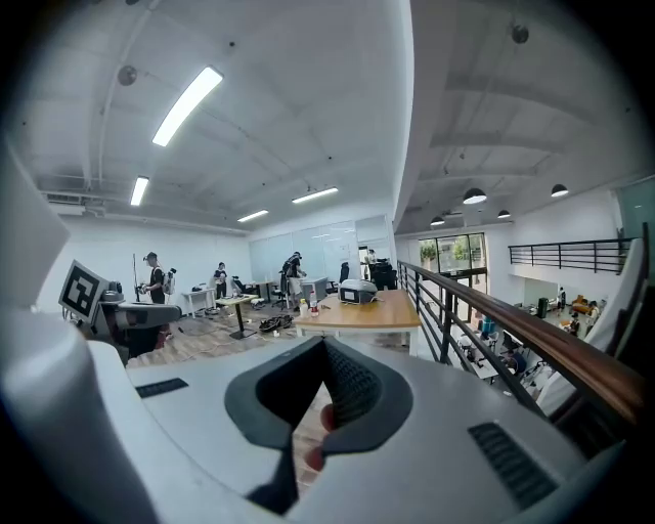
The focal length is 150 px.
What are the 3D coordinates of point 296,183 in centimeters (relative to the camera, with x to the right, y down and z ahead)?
(-88.3, -233.0, 437.3)

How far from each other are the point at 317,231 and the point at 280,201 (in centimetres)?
189.0

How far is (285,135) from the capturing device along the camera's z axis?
2.547 m

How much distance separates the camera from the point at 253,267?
19.925 ft

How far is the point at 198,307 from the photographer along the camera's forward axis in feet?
13.693

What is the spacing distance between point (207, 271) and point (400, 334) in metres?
5.896

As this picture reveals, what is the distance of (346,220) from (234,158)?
340.4cm

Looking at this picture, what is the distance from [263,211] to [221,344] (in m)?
3.664

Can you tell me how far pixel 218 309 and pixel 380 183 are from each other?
21.462ft

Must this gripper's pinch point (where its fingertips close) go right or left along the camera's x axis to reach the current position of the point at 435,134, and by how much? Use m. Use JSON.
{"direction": "right", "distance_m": 2.265}

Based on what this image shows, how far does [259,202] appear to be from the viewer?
205.41 inches

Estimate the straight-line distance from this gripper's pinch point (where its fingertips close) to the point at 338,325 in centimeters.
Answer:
111.8

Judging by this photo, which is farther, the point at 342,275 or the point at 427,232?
the point at 427,232

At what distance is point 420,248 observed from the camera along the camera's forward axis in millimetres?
6219

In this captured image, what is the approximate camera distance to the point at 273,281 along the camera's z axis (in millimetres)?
5381

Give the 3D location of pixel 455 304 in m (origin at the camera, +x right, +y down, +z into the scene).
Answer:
(5.923, 1.986, 5.720)

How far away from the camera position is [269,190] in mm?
4584

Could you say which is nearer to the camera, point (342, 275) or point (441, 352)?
point (441, 352)

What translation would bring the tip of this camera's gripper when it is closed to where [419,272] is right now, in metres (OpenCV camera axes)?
(1.235, 0.104, 1.755)

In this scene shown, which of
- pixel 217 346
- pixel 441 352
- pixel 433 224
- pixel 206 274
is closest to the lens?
pixel 441 352

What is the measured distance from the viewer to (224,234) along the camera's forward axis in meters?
5.372

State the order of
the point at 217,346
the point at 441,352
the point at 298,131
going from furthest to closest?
the point at 298,131 > the point at 217,346 > the point at 441,352

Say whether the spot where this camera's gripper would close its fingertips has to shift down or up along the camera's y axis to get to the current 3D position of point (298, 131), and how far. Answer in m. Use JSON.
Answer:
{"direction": "up", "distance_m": 2.568}

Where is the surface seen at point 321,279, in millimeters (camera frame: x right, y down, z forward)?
(-106, 543, 4387)

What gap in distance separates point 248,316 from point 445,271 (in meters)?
7.869

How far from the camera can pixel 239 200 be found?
487.0cm

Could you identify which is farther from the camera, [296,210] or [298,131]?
[296,210]
